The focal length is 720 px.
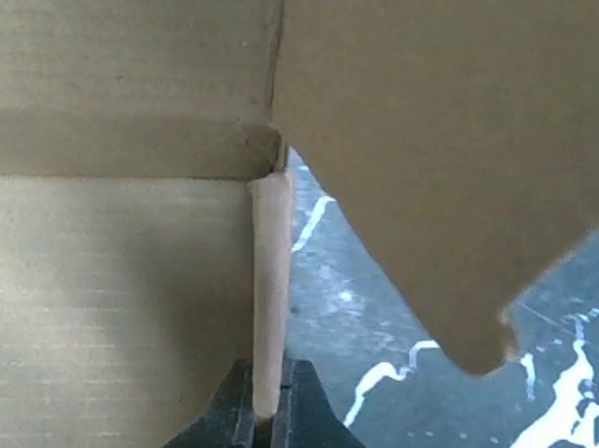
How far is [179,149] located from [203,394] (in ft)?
0.18

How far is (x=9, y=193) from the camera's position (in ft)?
0.53

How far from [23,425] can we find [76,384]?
1.6 cm

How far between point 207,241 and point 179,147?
21 millimetres

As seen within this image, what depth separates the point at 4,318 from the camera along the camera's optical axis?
16.2 cm

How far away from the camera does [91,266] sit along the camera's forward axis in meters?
0.16

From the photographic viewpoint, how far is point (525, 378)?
0.562 feet

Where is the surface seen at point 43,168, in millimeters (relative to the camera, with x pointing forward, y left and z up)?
(160, 56, 12)

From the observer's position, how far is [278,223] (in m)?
0.15

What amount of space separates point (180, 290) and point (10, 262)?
39 millimetres

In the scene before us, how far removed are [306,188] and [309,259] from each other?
1.6 centimetres

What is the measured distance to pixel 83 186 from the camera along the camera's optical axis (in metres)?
0.16

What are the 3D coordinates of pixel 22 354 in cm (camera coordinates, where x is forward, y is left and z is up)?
(16.2, 6.3, -3.0)

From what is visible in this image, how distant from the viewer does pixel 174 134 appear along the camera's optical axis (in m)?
0.15

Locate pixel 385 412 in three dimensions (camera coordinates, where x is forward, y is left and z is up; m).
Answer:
(0.167, -0.020, -0.045)

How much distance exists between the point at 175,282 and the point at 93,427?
0.04 m

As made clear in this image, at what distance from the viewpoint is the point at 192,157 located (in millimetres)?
158

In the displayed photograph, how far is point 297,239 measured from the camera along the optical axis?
0.16 meters
